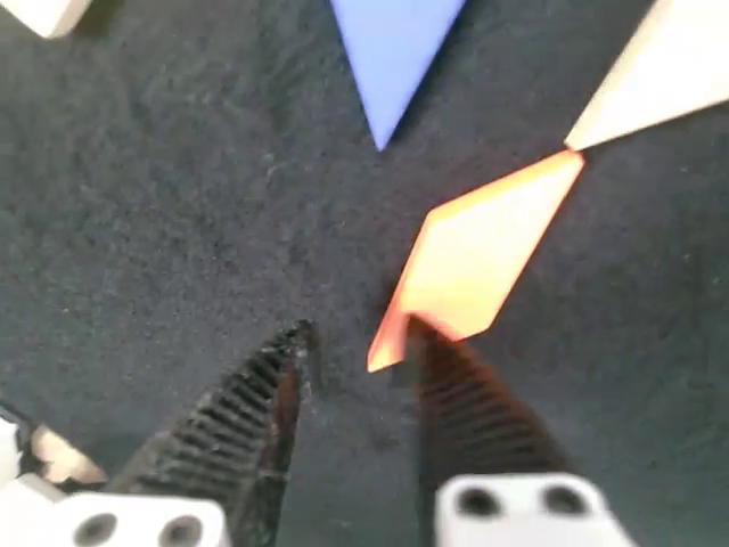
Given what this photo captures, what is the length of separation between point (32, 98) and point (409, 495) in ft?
0.53

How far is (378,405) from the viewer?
0.16m

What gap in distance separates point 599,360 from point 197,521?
11.7 cm

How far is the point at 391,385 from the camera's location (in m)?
0.16

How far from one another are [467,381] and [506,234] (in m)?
0.04

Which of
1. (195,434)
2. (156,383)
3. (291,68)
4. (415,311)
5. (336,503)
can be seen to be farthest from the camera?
(336,503)

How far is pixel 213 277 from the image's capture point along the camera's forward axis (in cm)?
14.1

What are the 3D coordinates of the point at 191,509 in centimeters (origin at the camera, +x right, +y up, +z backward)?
(-2.4, -3.5, -7.5)

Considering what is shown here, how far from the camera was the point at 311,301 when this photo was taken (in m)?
0.14

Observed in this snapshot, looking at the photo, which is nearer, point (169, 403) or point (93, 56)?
point (93, 56)

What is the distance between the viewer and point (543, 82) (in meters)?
0.11

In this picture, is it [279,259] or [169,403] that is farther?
[169,403]

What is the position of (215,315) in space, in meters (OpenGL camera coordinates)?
(-0.041, -0.014, -0.148)

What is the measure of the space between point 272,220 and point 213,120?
2.8 cm

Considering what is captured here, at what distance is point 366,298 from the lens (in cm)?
14.1

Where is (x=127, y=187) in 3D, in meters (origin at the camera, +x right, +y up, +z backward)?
(-0.058, 0.020, -0.130)

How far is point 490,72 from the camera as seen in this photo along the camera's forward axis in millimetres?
111

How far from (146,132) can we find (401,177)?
6.1cm

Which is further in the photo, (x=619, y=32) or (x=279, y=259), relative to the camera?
(x=279, y=259)

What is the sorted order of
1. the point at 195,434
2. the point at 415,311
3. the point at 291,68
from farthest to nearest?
the point at 415,311, the point at 291,68, the point at 195,434

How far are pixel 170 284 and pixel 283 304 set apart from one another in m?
0.03

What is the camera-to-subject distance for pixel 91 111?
121 millimetres

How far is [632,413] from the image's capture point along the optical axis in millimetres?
155
